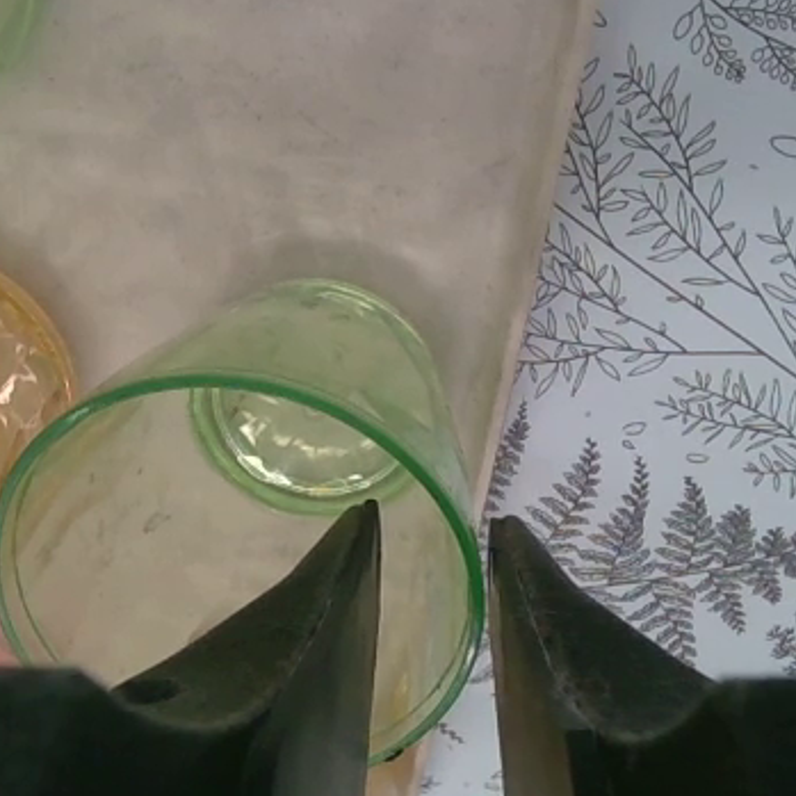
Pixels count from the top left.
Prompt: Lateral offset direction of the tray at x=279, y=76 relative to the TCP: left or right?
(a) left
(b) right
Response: (a) left

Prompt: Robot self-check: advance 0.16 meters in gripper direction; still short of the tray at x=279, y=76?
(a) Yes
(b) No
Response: (b) No

